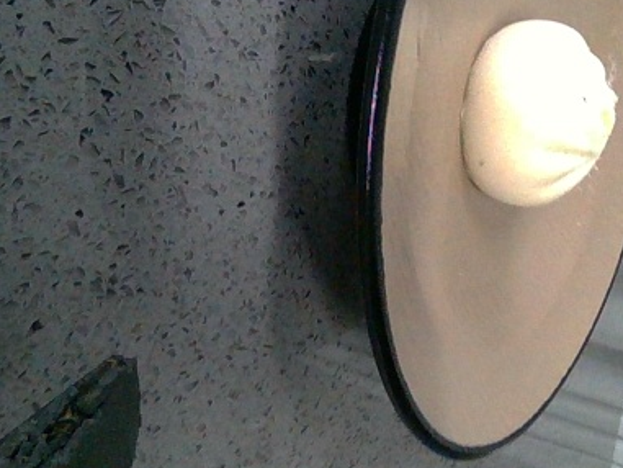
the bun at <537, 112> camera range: 18.6 cm
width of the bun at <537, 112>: 4.5 cm
